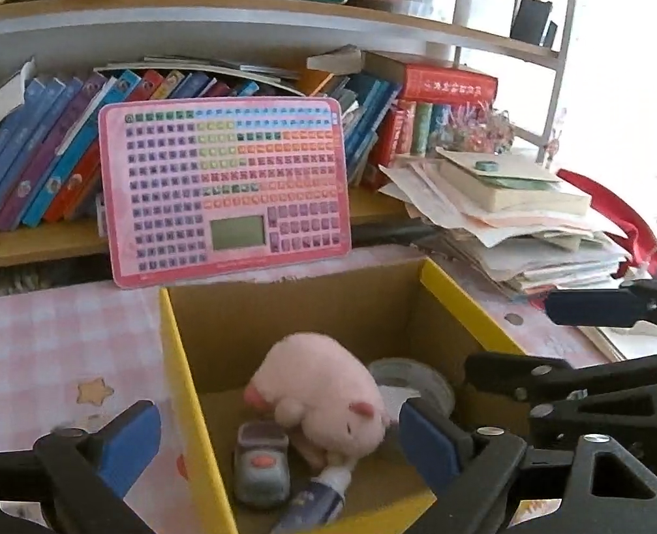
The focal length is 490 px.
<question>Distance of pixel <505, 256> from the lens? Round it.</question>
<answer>The z-distance from the camera to pixel <505, 256> is 61 cm.</answer>
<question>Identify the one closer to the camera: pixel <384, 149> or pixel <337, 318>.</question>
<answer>From the camera's viewpoint, the closer of pixel <384, 149> and pixel <337, 318> is pixel <337, 318>.</answer>
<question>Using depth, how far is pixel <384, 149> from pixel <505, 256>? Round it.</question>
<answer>The estimated distance from pixel <505, 256> to pixel <384, 149> is 26 cm.</answer>
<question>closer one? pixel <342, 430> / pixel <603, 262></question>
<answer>For pixel <342, 430> versus pixel <603, 262>, closer to the camera is pixel <342, 430>.</answer>
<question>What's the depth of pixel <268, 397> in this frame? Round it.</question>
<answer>The scene depth at pixel <268, 397> is 34 cm.</answer>
